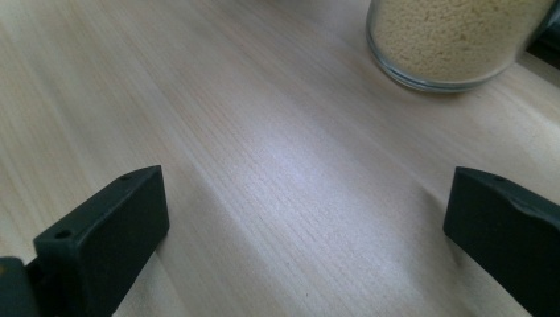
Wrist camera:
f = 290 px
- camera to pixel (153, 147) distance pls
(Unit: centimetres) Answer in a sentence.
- The picture puts pixel (153, 147) at a depth of 14.6 centimeters.
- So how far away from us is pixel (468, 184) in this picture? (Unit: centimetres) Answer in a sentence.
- The range from the camera to pixel (468, 184) is 8.7 centimeters.
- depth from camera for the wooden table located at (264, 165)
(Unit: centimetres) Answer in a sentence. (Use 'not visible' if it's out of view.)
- The wooden table located at (264, 165) sits 14.4 centimeters from the camera.
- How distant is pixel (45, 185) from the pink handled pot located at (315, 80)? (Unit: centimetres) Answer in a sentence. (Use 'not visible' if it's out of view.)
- not visible
